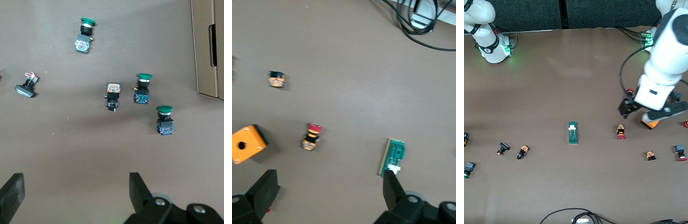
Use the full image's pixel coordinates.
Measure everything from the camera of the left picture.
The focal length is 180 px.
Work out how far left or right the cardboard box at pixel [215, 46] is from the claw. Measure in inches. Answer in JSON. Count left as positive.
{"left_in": -11.4}
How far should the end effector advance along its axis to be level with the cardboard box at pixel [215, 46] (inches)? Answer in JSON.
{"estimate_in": 9.6}
